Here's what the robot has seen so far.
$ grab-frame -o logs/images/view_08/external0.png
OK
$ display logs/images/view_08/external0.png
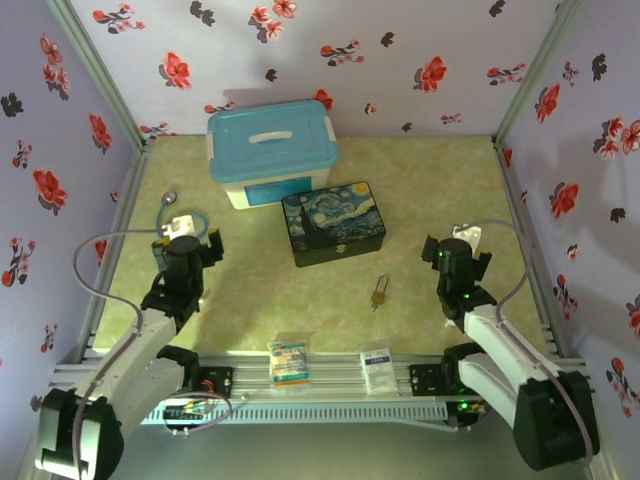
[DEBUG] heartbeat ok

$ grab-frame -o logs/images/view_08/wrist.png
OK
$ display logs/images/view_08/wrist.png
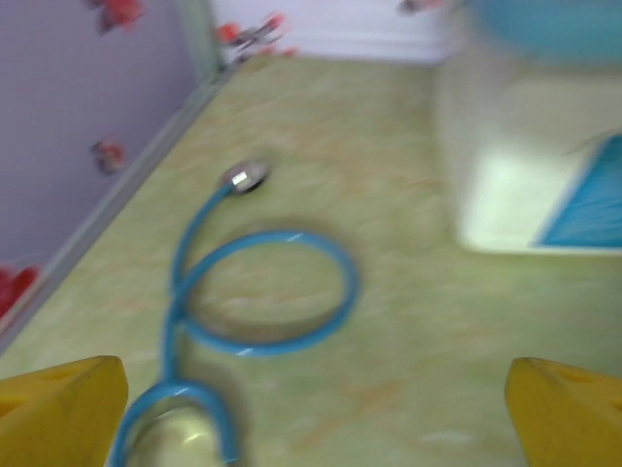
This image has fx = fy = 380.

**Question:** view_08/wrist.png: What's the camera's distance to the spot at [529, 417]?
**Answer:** 9cm

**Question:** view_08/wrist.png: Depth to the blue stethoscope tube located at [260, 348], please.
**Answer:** 25cm

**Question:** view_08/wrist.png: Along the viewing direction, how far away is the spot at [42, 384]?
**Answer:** 7cm

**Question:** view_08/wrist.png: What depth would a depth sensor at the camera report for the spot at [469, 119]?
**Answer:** 26cm

